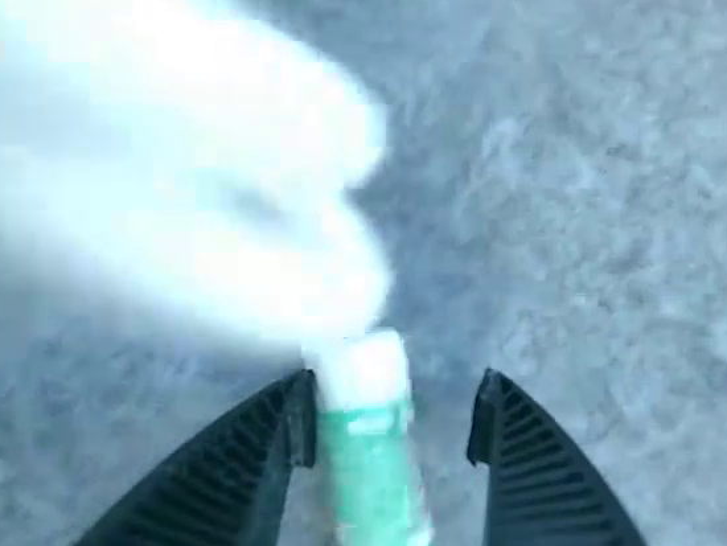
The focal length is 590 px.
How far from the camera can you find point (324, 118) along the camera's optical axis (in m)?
0.121

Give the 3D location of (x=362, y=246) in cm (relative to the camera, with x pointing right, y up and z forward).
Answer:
(0.0, 0.5, 12.3)

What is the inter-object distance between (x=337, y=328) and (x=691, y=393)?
75mm

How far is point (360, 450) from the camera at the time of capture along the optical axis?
0.118m

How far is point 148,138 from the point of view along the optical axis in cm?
12.2

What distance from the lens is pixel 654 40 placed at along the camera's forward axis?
0.119 metres

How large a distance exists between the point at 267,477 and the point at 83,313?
5.6 centimetres

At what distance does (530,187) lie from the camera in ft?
0.399

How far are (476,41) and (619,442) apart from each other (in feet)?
0.289

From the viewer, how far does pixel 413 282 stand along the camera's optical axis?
12.4cm

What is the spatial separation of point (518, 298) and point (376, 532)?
55mm

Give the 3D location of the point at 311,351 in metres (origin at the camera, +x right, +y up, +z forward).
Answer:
(-0.011, -0.016, 0.126)

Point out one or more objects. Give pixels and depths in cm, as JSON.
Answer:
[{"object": "blurred pouch", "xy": [160, 155], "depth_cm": 12.2}, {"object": "green pen", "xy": [370, 487], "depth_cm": 11.8}]

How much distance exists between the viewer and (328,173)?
122 mm

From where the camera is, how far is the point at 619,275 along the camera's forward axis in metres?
0.123
